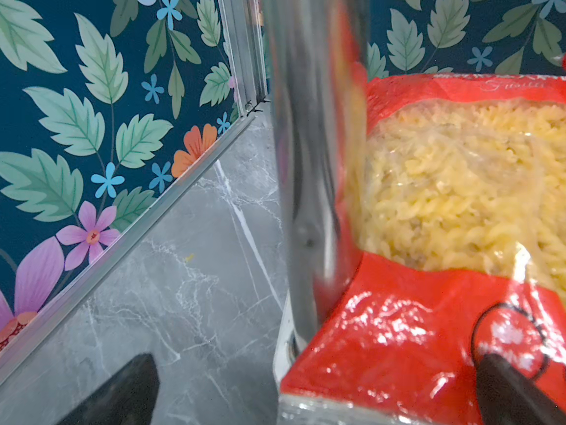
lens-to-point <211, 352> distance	210 millimeters
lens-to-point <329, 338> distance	90 millimeters
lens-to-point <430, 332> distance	89 millimeters
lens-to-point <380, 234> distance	111 millimeters
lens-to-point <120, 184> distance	355 millimeters
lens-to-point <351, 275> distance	93 millimeters
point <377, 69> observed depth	421 millimeters
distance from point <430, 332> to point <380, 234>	33 millimeters
